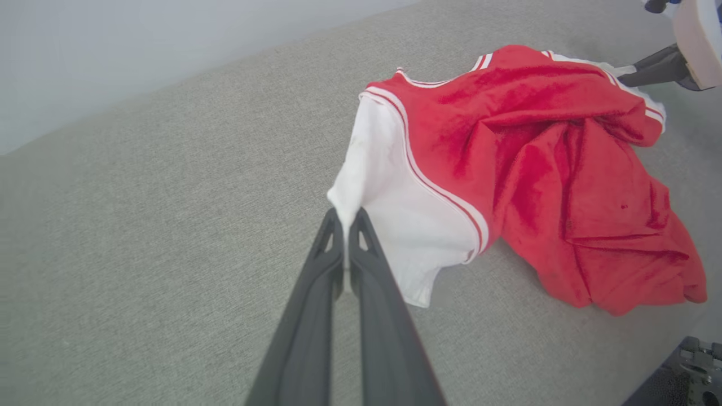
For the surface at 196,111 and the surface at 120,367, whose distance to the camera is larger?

The surface at 196,111

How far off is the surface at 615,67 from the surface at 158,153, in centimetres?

54.4 centimetres

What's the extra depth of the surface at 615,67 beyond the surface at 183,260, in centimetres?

10.8 centimetres

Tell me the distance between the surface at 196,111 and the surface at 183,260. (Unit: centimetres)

17.5 centimetres

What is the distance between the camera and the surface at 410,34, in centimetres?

36.7 centimetres

